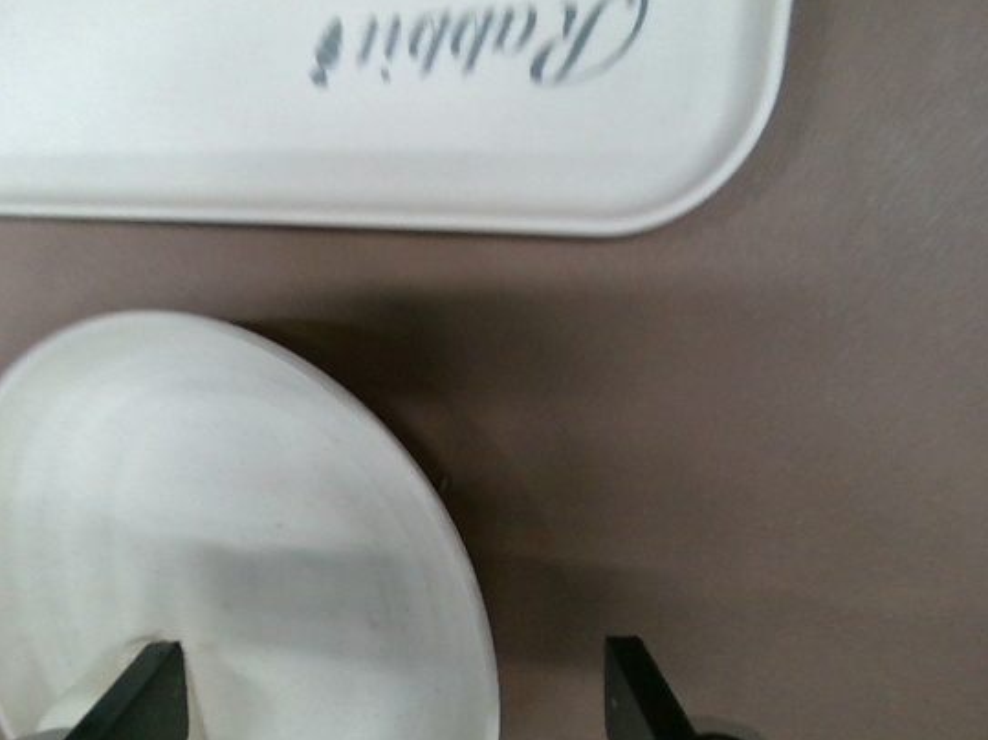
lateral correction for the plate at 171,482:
Left 78 millimeters
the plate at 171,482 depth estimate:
234 millimeters
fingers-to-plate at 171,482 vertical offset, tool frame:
Up 22 millimeters
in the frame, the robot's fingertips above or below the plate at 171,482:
Below
